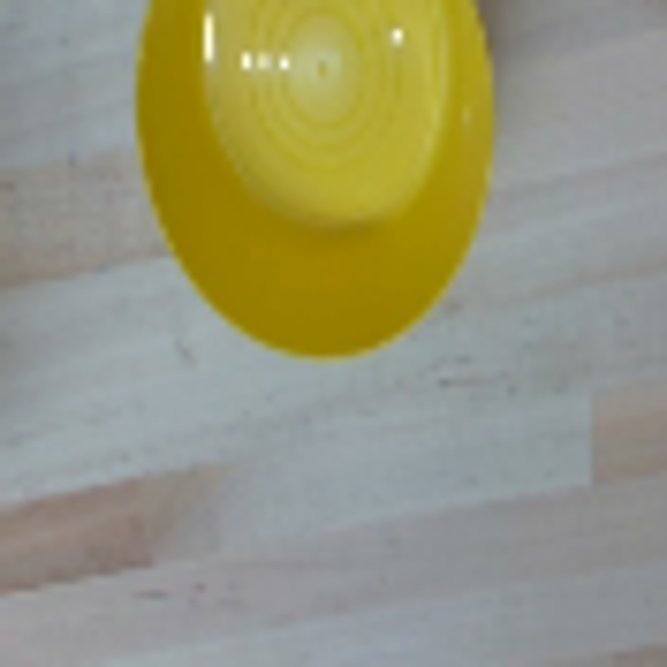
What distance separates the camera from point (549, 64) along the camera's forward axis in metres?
0.33

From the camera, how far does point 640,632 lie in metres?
0.43

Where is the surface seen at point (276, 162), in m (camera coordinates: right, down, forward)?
(-0.021, -0.047, 0.344)

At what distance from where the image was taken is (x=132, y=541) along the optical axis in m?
0.42

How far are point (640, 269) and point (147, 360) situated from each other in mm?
198

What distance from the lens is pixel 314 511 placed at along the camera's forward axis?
412 mm

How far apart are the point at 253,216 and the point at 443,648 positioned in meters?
0.19

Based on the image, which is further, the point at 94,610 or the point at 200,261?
the point at 94,610

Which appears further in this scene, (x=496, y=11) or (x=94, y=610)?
(x=94, y=610)

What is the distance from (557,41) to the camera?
0.33 meters

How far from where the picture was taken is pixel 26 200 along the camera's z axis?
1.176 ft

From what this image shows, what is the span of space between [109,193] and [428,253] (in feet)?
0.40

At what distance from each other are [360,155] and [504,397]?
0.336 feet

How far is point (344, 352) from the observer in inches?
12.78

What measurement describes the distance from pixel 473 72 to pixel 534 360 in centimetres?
10.7

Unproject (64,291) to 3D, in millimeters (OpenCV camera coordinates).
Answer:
(-104, -12, 373)

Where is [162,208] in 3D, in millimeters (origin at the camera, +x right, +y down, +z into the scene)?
(-56, -31, 312)

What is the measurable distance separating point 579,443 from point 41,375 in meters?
0.22

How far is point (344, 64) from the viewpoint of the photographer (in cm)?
33.0

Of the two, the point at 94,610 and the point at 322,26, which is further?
the point at 94,610

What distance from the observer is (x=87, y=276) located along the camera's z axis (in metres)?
0.37
